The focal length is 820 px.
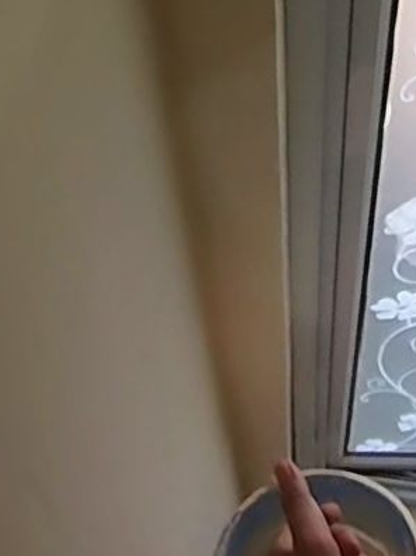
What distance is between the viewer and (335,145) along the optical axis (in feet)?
2.50

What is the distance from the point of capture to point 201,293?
83.9 centimetres

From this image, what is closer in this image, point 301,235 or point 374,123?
point 374,123

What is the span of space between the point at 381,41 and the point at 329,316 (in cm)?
43.6

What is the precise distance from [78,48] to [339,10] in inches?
9.41

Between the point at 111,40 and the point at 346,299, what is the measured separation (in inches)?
22.39

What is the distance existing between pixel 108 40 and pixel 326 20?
0.20 m

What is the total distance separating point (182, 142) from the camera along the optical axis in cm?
67.4

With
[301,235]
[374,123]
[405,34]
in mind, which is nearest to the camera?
[405,34]

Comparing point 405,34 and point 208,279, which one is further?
point 208,279

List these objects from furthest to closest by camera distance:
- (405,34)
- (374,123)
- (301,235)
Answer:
(301,235) > (374,123) > (405,34)

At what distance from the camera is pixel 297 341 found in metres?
1.05

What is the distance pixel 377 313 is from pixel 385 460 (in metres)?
0.52

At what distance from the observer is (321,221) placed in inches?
33.96

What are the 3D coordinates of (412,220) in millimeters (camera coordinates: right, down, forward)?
(228, -64, 895)

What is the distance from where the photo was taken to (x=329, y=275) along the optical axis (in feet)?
3.13

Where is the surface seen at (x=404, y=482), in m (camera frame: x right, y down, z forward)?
(0.356, 0.370, 1.487)

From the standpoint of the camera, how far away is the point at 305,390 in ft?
4.00

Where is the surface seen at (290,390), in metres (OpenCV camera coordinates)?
(0.117, 0.159, 1.166)

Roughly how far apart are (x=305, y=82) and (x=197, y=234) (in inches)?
7.06

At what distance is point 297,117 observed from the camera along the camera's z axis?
709 millimetres

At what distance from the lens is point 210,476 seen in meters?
1.04
